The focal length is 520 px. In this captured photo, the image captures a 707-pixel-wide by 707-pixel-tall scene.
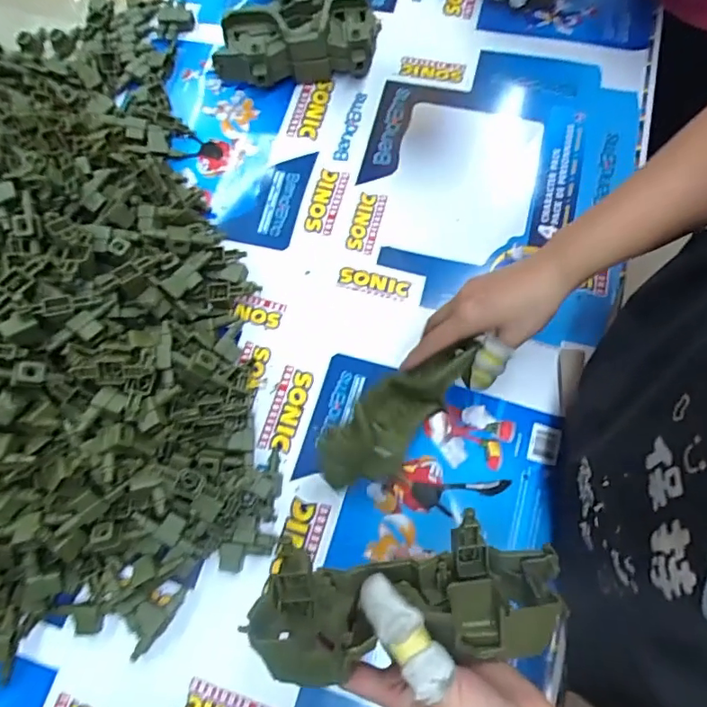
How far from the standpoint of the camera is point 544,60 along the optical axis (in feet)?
2.02

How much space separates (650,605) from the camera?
0.855 feet

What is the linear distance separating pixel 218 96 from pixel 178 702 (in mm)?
624

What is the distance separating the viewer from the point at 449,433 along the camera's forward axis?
48.5 centimetres

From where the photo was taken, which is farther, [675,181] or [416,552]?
[416,552]

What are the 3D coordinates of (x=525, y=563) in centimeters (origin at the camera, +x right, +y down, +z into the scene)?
(10.8, 13.2, 32.4)

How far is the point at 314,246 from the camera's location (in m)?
0.55

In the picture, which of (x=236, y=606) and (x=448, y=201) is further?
(x=448, y=201)

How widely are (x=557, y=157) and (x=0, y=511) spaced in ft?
2.10

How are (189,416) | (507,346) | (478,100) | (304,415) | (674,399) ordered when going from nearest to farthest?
(674,399)
(507,346)
(189,416)
(304,415)
(478,100)

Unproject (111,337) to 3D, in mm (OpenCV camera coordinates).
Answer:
(-216, -14, 460)

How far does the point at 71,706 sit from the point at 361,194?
1.820 feet

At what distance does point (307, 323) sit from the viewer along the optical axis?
1.747 ft

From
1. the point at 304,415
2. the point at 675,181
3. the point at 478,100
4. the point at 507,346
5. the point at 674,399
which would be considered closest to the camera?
the point at 674,399

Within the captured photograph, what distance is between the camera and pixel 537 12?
2.042 ft

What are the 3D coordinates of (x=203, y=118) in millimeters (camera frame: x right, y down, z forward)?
(-174, -273, 599)

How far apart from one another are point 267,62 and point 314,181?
0.448 ft

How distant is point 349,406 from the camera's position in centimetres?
50.4

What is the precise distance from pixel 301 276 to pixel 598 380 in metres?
0.31

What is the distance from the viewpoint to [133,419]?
42.8cm

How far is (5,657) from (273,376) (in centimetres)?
33.0

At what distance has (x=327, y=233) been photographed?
556 mm

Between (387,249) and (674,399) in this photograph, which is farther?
(387,249)
